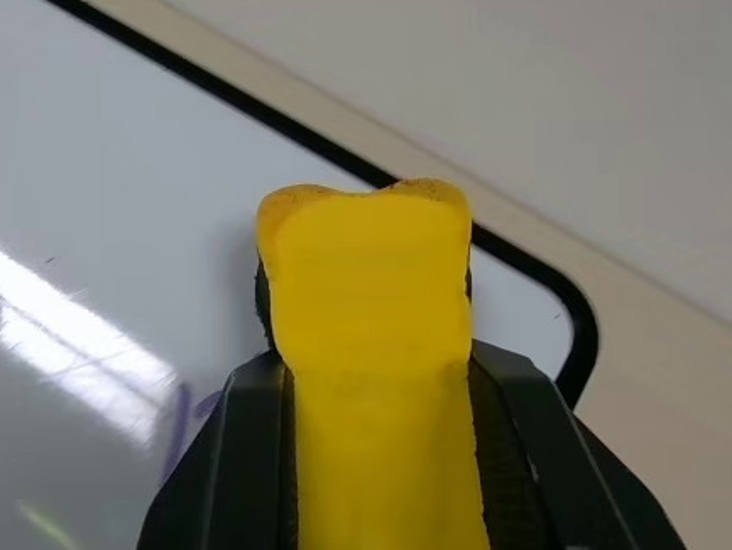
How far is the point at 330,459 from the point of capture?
85mm

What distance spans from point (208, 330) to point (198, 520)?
0.192 ft

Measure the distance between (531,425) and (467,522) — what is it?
1.7 cm

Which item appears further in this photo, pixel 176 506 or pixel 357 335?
pixel 357 335

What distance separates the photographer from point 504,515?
0.255ft

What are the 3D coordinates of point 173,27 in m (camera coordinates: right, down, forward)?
(-0.044, -0.056, 0.151)

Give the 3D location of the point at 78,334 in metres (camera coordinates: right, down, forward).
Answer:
(-0.052, 0.011, 0.115)

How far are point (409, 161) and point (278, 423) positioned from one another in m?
0.08

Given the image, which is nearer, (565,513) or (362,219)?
(565,513)

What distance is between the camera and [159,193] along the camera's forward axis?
12.6 cm

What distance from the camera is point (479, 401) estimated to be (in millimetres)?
89

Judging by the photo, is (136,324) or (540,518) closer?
(540,518)

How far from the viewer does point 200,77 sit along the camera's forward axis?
0.14m

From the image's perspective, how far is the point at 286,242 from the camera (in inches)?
3.90

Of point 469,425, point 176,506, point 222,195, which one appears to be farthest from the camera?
point 222,195

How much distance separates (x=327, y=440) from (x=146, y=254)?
0.186ft

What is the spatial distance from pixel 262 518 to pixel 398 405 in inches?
1.26

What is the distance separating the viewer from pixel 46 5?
0.449 ft

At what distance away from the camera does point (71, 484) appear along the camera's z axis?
106 millimetres

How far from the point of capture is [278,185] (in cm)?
13.0

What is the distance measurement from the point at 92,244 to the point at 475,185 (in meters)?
0.08

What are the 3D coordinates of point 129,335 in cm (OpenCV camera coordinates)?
(-4.3, 1.1, 11.6)

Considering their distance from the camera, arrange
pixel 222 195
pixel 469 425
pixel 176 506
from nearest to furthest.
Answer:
pixel 176 506
pixel 469 425
pixel 222 195
